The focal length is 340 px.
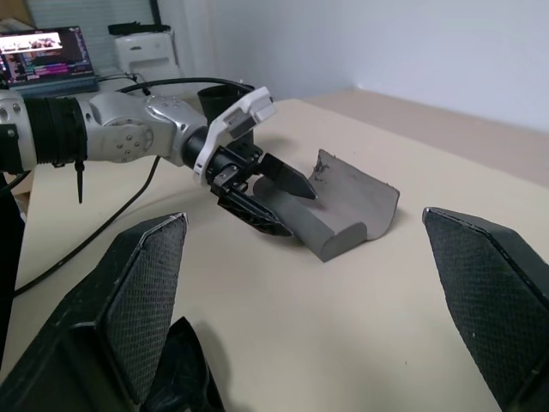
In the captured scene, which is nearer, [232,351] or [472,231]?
[472,231]

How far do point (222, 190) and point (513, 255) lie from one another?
0.28 metres

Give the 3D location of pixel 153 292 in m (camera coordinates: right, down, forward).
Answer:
(-0.026, 0.019, 0.075)

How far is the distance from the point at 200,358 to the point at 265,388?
47mm

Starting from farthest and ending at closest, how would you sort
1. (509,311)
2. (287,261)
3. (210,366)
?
(287,261)
(210,366)
(509,311)

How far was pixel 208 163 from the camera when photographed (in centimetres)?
34.4

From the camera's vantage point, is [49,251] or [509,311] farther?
[49,251]

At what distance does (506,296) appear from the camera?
0.217ft

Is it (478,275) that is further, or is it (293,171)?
(293,171)

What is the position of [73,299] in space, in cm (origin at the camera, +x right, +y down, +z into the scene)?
(-3.5, 1.7, 5.9)

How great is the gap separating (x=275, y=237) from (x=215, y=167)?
9.6cm

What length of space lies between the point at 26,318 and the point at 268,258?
222 millimetres

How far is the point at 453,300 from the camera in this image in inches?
3.35

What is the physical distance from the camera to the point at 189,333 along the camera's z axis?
0.795 ft

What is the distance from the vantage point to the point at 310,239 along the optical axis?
0.33 meters

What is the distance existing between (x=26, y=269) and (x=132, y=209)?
0.430 feet

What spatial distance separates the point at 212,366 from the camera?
0.24m

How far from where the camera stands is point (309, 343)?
24.5 cm

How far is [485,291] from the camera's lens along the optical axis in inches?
2.84

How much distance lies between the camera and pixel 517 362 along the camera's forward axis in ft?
0.21

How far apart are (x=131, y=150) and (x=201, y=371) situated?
225 mm

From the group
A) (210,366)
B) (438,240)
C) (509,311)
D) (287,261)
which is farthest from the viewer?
(287,261)

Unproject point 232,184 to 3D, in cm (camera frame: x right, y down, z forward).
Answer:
(-3.8, -2.2, 33.5)
